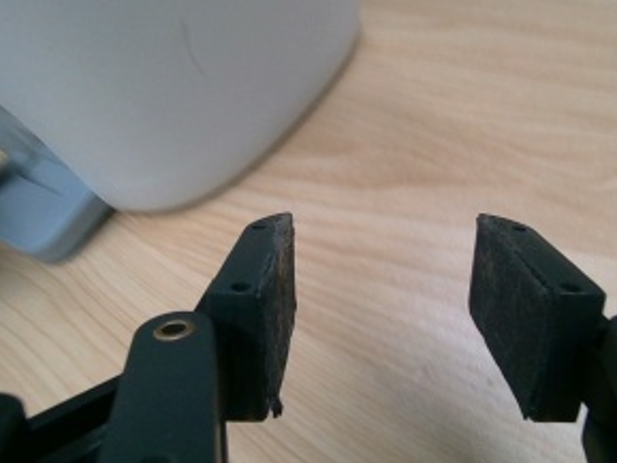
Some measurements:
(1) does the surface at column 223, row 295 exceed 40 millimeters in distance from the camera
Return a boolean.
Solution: true
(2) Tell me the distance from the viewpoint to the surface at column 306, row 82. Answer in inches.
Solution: 8.1
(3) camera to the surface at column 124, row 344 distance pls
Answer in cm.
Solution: 16.9
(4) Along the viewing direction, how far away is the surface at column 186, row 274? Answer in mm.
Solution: 181
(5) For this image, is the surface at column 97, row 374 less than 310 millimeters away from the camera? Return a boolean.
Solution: true
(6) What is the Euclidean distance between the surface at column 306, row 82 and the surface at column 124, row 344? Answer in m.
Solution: 0.129
